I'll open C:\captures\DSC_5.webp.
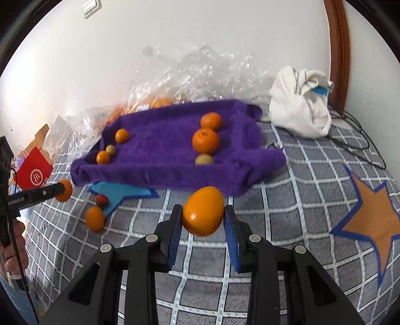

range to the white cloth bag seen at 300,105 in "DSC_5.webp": 8 inches
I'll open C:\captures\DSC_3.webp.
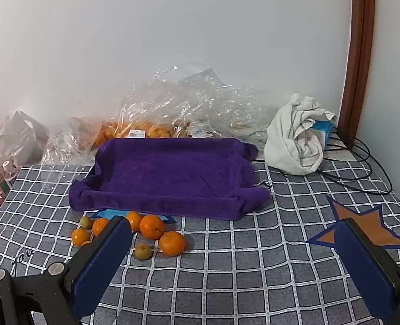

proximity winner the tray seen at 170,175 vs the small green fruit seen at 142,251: the small green fruit
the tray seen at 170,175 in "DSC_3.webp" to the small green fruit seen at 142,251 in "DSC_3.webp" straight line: 8 inches
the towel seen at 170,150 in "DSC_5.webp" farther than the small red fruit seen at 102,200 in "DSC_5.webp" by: 3 inches
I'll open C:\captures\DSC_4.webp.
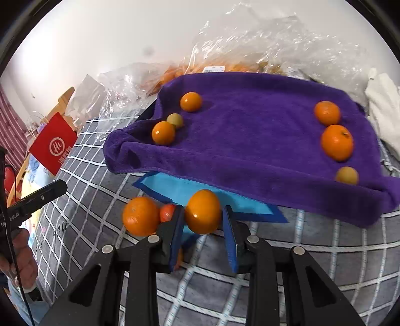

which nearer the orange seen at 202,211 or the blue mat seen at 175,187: the orange
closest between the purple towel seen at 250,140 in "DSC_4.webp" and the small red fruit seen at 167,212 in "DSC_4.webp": the small red fruit
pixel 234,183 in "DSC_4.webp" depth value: 5 inches
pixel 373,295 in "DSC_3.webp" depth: 2 inches
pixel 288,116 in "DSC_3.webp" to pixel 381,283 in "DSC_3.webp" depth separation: 18 inches
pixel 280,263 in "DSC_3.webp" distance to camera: 13 inches
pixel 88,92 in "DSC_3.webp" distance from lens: 27 inches
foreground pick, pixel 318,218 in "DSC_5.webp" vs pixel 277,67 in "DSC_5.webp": pixel 318,218 in "DSC_5.webp"
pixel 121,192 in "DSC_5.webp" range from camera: 9 inches
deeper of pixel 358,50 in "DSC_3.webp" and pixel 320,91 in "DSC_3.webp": pixel 320,91 in "DSC_3.webp"
